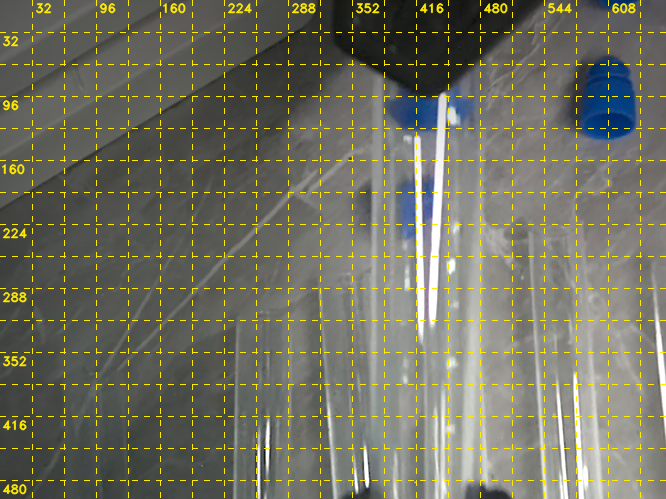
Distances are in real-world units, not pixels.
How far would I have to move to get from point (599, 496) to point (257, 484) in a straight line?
Around 9.1 cm

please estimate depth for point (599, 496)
Around 17.7 cm

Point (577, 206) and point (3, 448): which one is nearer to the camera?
Point (577, 206)

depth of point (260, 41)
Around 22.1 cm

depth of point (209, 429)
Around 21.0 cm

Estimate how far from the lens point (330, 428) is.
Around 20.0 cm

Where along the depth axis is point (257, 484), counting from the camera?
Around 20.3 cm

